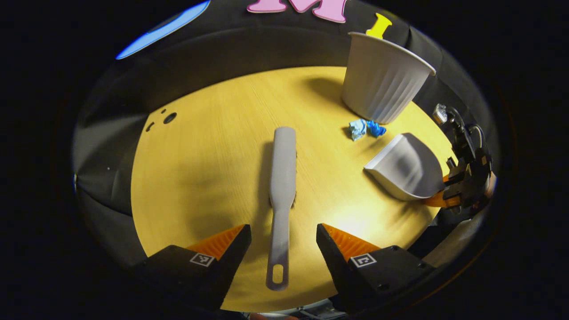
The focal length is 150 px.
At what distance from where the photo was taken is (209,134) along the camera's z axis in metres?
0.292

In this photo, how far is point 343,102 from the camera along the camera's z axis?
1.176 ft

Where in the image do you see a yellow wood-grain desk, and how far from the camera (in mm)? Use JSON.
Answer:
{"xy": [213, 169], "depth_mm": 250}

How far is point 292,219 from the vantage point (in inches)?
8.23

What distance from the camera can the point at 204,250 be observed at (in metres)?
0.076

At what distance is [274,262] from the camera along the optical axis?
108 mm

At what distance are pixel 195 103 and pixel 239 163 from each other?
1.003ft

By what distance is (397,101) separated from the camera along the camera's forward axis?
0.730 feet

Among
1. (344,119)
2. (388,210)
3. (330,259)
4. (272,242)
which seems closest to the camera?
(330,259)

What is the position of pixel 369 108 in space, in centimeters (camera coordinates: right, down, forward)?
(21.7, -15.5, 29.0)

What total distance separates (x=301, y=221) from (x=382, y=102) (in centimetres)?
34.1

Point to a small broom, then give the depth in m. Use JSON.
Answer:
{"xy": [282, 178], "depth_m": 0.179}

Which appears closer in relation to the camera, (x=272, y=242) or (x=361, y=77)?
(x=272, y=242)

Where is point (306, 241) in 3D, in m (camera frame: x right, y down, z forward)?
(0.037, 0.142, 0.190)

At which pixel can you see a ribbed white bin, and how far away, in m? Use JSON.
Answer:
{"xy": [384, 82], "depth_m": 0.196}

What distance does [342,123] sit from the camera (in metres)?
0.313

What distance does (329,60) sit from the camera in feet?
1.519

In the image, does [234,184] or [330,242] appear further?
[234,184]

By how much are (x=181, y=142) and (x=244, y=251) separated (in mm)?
316

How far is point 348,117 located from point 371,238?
1.058 ft
